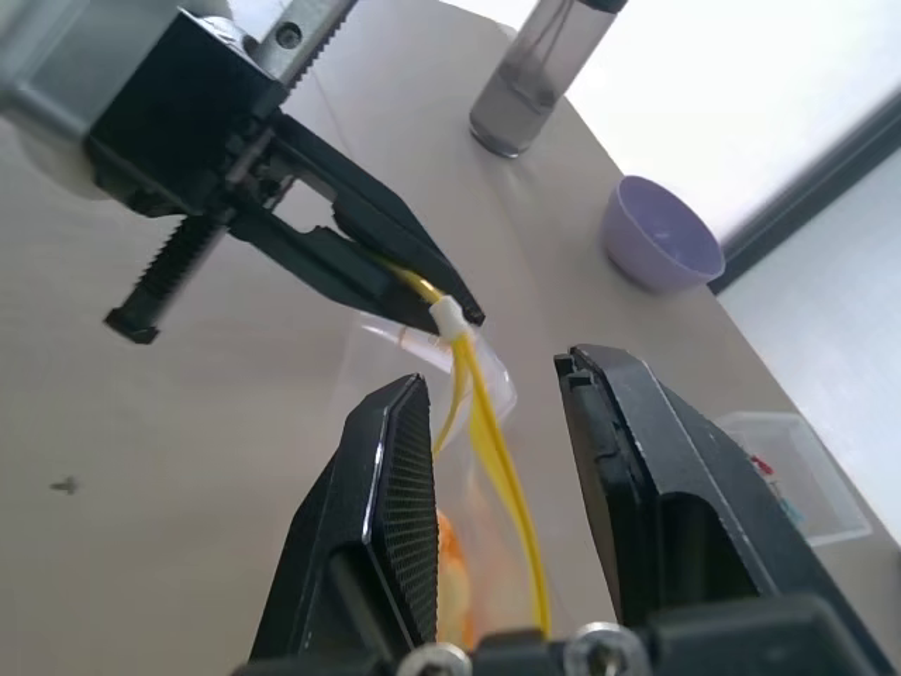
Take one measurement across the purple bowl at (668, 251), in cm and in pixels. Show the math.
Actual size ~ 12.3 cm
Endpoints: (611, 194), (700, 283)
Size in the image = sqrt((700 - 611)**2 + (283 - 194)**2) = 126 px
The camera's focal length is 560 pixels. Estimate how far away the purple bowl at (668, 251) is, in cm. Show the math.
Distance from the camera = focal length * actual size / size in the image = 560 * 12.3 / 126 = 54.7 cm
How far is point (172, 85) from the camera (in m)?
0.10
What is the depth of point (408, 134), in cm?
50.8
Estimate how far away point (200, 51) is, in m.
0.11
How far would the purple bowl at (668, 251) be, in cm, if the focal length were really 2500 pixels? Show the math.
Distance from the camera = focal length * actual size / size in the image = 2500 * 12.3 / 126 = 244.0 cm
